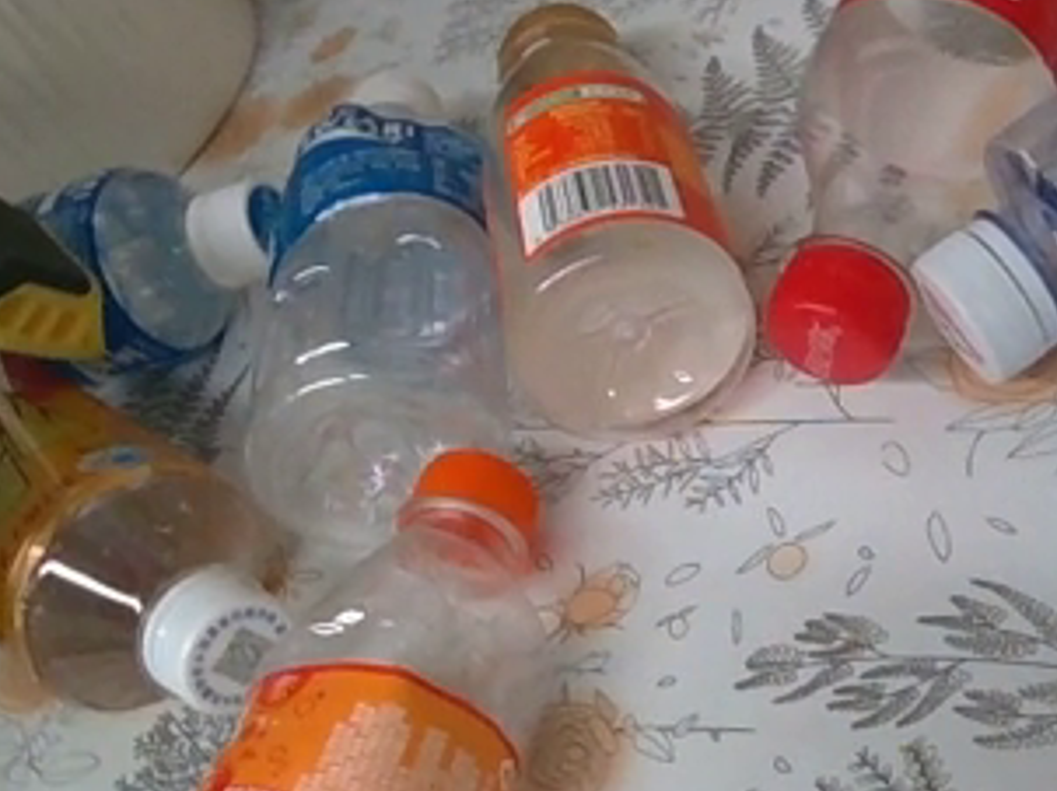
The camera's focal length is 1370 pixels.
In the real world, how wide is the red cap at (841, 302) in cm? Answer in JSON.
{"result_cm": 2.9}
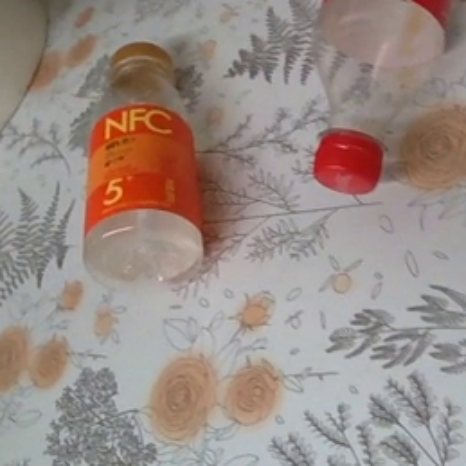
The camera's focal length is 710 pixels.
In the real world, how wide is the orange-labelled bottle at (143, 213) in cm? Answer in JSON.
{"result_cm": 5.4}
